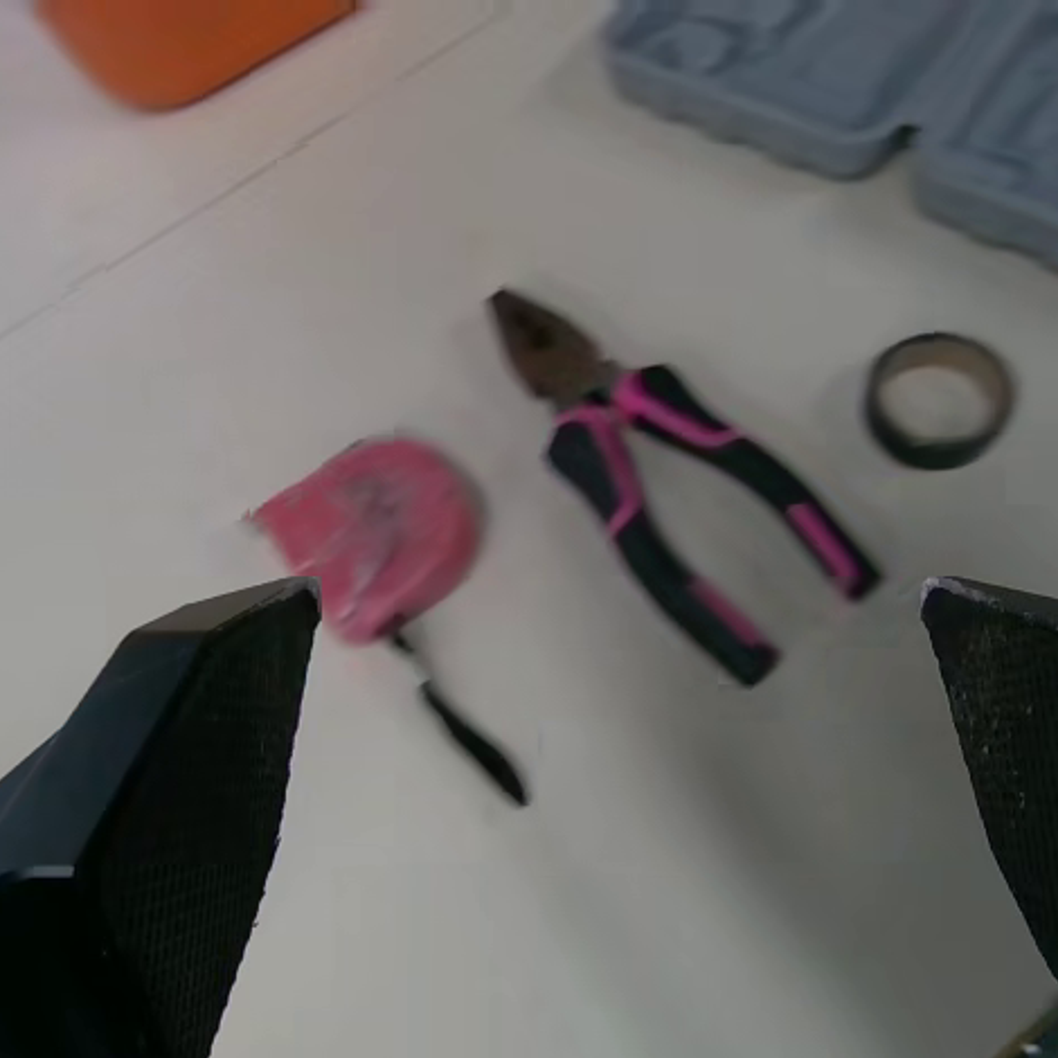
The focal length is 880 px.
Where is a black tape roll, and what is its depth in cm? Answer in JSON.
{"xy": [955, 354], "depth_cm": 26.9}
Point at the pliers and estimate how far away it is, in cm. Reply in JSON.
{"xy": [599, 399], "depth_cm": 27.6}
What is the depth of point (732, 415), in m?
0.276
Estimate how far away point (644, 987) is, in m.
0.208
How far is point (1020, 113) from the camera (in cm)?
29.5
